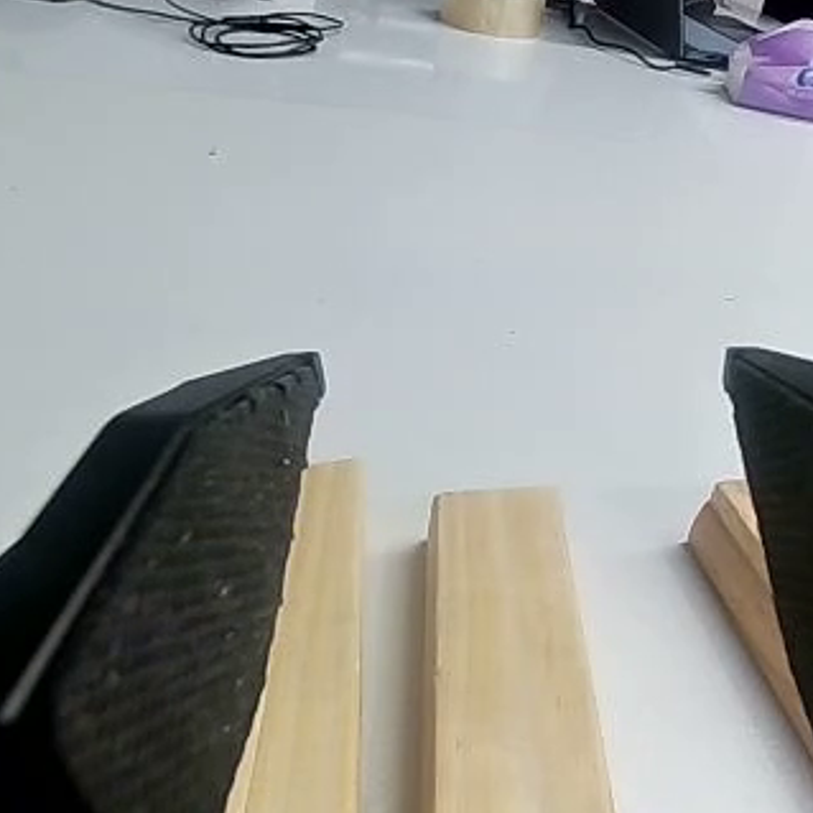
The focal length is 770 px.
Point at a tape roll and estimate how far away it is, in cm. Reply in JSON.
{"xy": [493, 3], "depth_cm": 79.7}
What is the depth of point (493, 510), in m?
0.198
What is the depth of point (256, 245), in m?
0.334
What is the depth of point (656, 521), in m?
0.233
